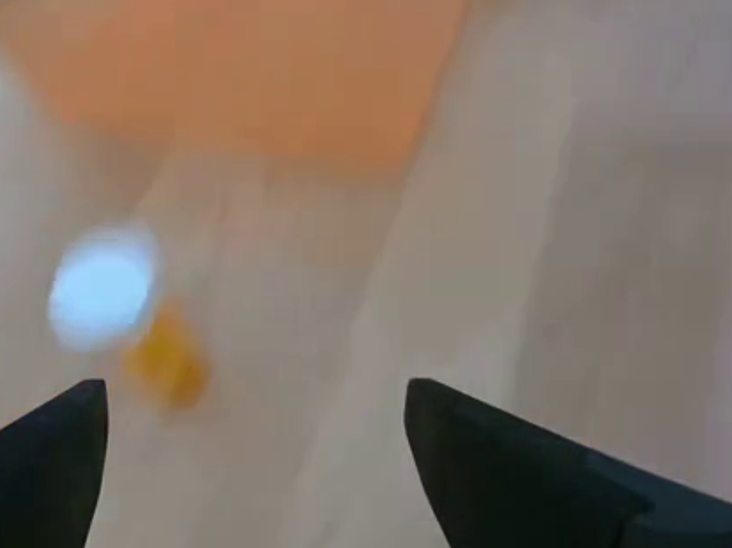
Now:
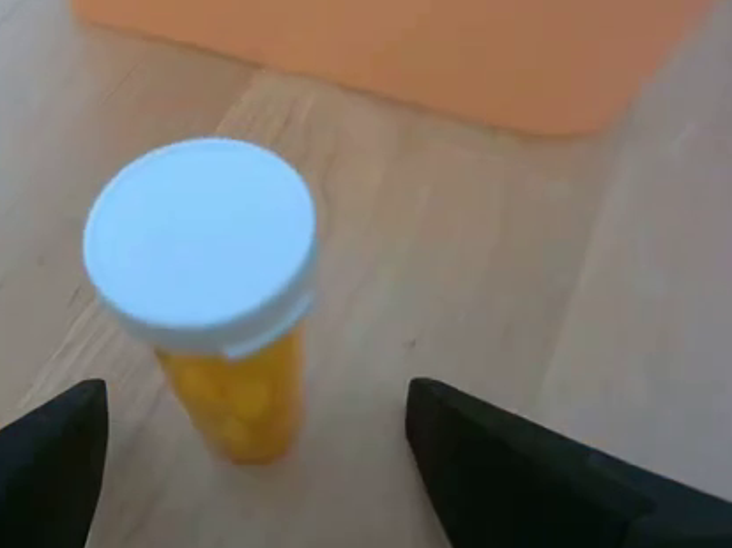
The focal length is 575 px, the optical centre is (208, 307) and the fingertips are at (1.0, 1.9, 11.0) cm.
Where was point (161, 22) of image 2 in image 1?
[101, 119]
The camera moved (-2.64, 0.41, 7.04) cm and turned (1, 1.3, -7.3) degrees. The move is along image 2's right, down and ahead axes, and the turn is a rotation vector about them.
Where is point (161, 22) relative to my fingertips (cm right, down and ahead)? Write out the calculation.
Match in image 1: (101, 119)
Lens distortion: small
Without the rotation = (101, 119) rotated by (-1, -1.3, 7.3) degrees = (112, 116)
Disparity in y = 116 - 22 = 94 px
Pixels from centre = 116 - 307 = -191 px
Depth = (focal length * move down - pixels from centre * move ahead) / disparity = (575 * 0.41 - (-191) * 7.04) / 94 = (235.75 - (-1344.64)) / 94 = 1580.39 / 94 = 16.8 cm
Right of the camera = (x - centre x) * depth / focal length = (161 - 208) * 16.8 / 575 = -1.4 cm
Down from the camera = (y - centre y) * depth / focal length = (22 - 307) * 16.8 / 575 = -8.3 cm
Offset = (right, down, depth) - fingertips = (-1.4, -8.3, 16.8) - (1.0, 1.9, 11.0) = (-2.4, -10.2, 5.8) cm
Would closing now pinch that exact spot? no
